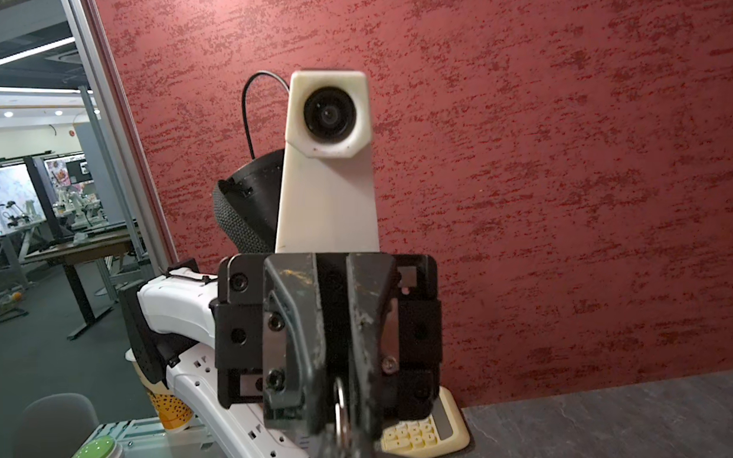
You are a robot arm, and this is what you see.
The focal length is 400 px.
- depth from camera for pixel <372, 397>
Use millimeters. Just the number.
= 97
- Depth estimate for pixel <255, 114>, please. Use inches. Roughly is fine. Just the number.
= 24
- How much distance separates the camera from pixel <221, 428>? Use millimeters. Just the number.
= 420
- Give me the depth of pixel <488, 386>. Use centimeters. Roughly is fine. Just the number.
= 73
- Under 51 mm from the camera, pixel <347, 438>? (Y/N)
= N
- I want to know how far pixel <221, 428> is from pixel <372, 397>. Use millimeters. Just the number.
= 395
